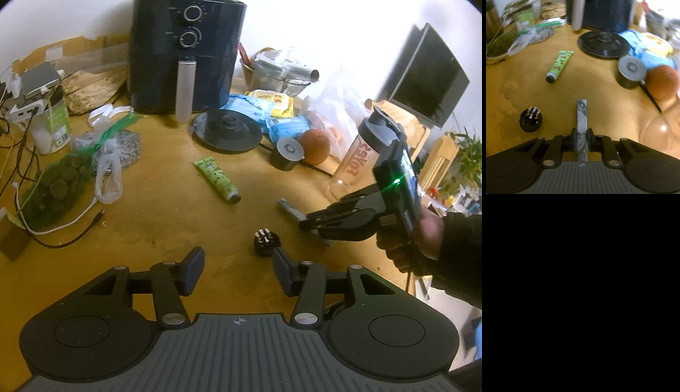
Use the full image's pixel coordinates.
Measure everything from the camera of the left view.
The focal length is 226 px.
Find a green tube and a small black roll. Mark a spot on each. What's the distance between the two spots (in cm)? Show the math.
Green tube: pixel (217, 181), depth ~ 33.6 cm
Small black roll: pixel (286, 154), depth ~ 37.3 cm
Offset in the image plane ~ 12.4 cm
Depth offset = 37.3 - 33.6 = 3.7 cm
Straight-line distance = sqrt(offset in the image plane**2 + depth offset**2) = sqrt(12.4**2 + 3.7**2) = 12.9 cm
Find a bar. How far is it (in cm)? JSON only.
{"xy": [288, 208], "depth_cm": 33.1}
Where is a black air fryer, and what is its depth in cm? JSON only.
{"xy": [187, 54], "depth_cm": 33.3}
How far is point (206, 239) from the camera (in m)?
0.291
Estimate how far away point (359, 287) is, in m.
0.074
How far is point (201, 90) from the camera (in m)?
0.401
